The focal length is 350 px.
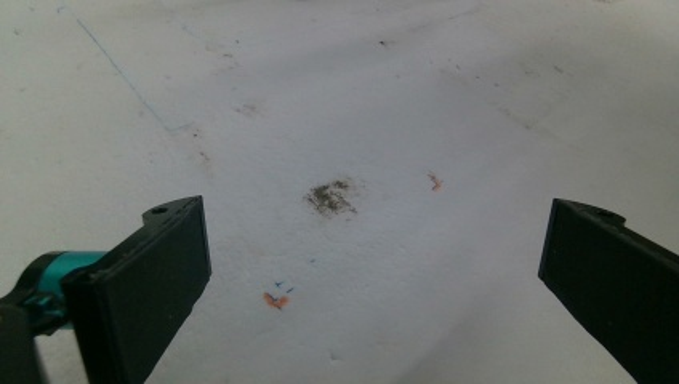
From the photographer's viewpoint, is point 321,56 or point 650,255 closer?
point 650,255

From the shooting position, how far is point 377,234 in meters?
0.151

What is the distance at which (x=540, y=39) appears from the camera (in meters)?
0.321

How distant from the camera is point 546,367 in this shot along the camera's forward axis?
4.94 inches

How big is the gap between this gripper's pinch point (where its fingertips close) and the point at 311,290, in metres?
0.041

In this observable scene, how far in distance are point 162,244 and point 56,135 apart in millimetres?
136

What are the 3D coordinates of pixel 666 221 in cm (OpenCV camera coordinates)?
(17.9, 1.7, 18.7)

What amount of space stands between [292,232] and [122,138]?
9.5 centimetres

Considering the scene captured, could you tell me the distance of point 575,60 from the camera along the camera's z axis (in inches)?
11.94

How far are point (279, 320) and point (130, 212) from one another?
7.5 centimetres

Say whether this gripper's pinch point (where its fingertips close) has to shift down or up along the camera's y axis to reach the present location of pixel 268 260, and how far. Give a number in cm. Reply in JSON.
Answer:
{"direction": "down", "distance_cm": 2.0}

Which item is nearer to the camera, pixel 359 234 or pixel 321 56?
pixel 359 234

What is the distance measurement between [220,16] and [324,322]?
231 mm

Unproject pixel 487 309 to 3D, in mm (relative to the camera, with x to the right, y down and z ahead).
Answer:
(59, 47, 137)

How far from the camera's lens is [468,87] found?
0.793 ft

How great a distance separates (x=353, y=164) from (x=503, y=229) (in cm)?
7.9

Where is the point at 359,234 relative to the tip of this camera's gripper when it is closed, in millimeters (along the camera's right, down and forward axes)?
(-1, 12, 37)

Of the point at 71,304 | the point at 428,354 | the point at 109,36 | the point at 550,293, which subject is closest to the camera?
the point at 71,304

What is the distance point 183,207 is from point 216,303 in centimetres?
5.3

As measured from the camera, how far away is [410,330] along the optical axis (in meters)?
0.126

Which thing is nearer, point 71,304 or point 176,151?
point 71,304

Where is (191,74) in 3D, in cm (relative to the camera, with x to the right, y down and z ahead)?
(-8.6, -6.8, 20.2)

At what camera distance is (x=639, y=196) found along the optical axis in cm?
19.7

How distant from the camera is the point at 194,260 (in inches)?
3.22

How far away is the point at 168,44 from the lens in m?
0.220

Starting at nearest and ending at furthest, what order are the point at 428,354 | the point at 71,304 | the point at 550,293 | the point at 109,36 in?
the point at 71,304 → the point at 428,354 → the point at 550,293 → the point at 109,36

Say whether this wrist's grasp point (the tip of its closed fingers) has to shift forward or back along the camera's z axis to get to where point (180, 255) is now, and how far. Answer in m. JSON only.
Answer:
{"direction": "back", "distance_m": 0.037}
